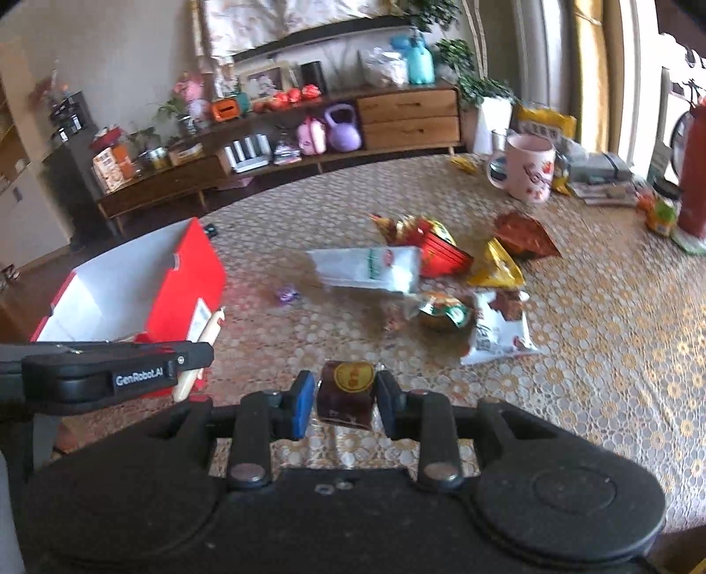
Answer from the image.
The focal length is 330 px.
small dark brown packet in view ... YES
red box (x, y) ... x=185, y=283
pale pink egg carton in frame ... NO
camera-to-spot at pixel x=586, y=167 distance (inches) ... 17.9
